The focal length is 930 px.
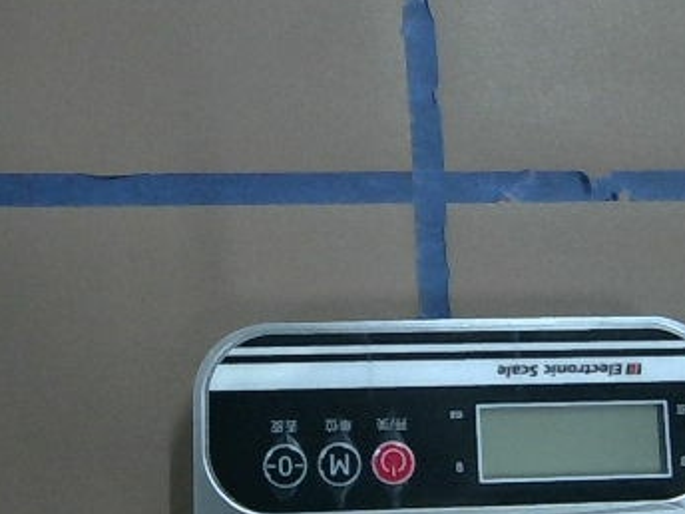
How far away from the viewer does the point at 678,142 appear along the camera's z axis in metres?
0.293

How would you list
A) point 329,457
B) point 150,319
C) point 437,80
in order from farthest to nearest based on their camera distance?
1. point 437,80
2. point 150,319
3. point 329,457

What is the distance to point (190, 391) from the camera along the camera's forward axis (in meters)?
0.265

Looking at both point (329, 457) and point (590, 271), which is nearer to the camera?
point (329, 457)

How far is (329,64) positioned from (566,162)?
0.258 ft

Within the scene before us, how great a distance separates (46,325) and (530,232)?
14.5 cm

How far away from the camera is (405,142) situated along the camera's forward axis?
0.286 meters

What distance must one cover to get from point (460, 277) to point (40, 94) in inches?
5.33

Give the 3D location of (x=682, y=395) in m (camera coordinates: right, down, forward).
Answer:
(0.096, 0.039, 0.256)

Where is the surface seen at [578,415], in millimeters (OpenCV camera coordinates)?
(66, 44, 253)

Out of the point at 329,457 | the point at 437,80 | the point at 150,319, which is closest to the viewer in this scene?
the point at 329,457

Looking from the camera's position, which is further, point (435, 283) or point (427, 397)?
point (435, 283)

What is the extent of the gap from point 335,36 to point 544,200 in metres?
0.081

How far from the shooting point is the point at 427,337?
25.6 centimetres

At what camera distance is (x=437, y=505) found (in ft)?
0.804

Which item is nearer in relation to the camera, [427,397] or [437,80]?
[427,397]

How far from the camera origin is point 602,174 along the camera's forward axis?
0.948ft

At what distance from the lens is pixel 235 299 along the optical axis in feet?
0.893

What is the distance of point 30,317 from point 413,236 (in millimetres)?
114

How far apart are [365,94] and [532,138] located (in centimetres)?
5.3

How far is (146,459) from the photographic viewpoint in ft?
0.854

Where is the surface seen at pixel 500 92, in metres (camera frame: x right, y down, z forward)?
(0.049, -0.051, 0.292)

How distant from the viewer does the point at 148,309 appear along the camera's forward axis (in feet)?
0.884
